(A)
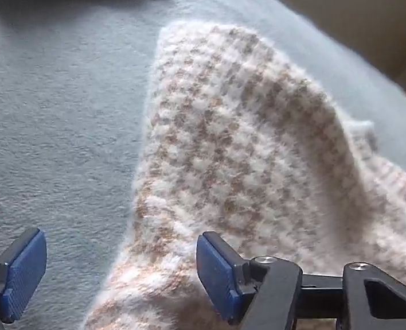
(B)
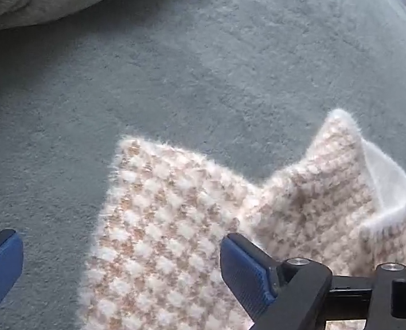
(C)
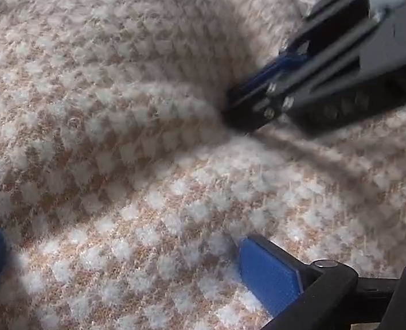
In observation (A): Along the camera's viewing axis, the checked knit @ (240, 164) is 18.9 centimeters out.
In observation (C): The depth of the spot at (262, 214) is 16.4 centimeters.
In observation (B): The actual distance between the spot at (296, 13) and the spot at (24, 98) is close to 29.5 centimeters.
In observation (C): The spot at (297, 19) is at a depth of 26.7 centimeters.
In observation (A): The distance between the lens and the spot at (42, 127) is 22.5 centimeters.
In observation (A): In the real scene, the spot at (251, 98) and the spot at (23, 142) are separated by 11.8 centimeters, point to point.
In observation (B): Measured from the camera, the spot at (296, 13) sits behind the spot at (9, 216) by 21.4 centimeters.
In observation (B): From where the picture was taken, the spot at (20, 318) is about 18.3 centimeters away.
